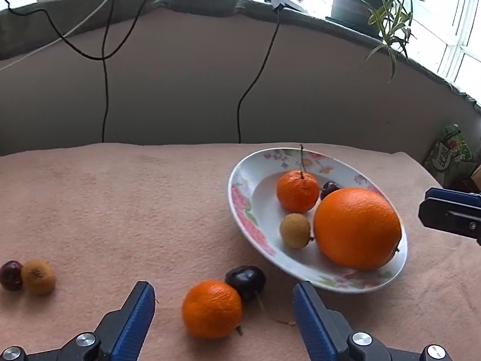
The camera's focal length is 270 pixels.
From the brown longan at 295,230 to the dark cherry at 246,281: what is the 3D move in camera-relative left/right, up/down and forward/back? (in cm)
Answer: left by 4.1 cm, down by 3.2 cm, back by 3.1 cm
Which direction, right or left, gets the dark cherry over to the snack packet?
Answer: right
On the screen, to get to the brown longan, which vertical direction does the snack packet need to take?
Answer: down
